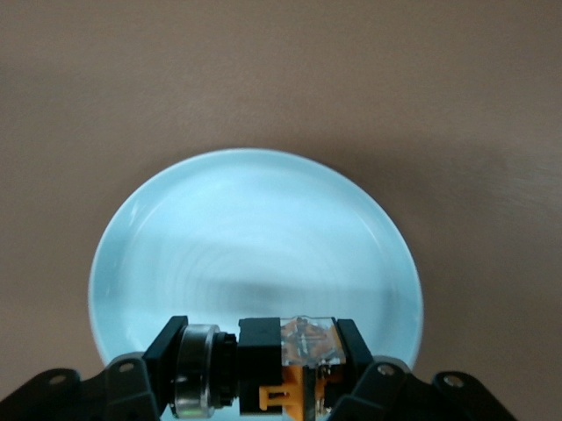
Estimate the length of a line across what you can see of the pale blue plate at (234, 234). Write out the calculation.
True size ≈ 17.0 cm
Edge pixels: (95, 255), (411, 258)
Apparent size = √((411 − 95)² + (258 − 255)²) = 316 px
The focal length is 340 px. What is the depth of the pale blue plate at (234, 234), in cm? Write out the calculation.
Distance from the camera = focal length × true size ÷ apparent size = 340 × 17.0 ÷ 316 = 18.3 cm
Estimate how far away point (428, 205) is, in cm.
18.6
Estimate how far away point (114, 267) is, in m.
0.193
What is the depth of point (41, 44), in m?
0.183
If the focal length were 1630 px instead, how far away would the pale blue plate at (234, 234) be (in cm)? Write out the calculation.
Distance from the camera = focal length × true size ÷ apparent size = 1630 × 17.0 ÷ 316 = 87.7 cm
